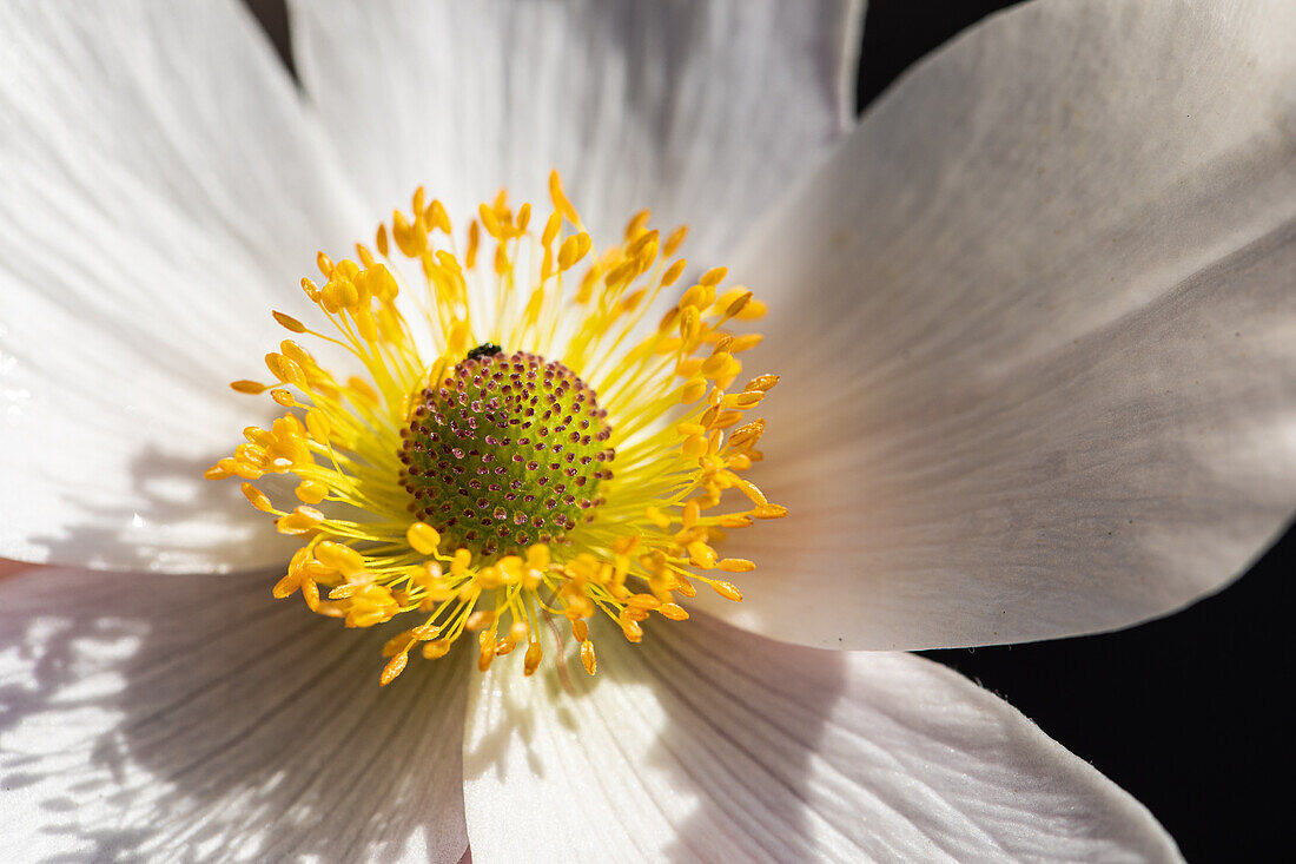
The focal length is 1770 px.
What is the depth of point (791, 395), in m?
0.069
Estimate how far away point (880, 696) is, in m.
0.061
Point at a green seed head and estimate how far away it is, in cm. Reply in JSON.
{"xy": [507, 453], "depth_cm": 6.3}
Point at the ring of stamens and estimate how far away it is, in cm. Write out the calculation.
Position in the image: (454, 390)
Edge pixels: (209, 476), (777, 378)
Size in pixels = sqrt((777 - 209)**2 + (476 - 378)**2) = 576 px
True size ~ 2.1 cm
Distance from the camera = focal length * true size / size in pixels = 1770 * 2.1 / 576 = 6.5 cm
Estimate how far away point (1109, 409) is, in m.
0.059
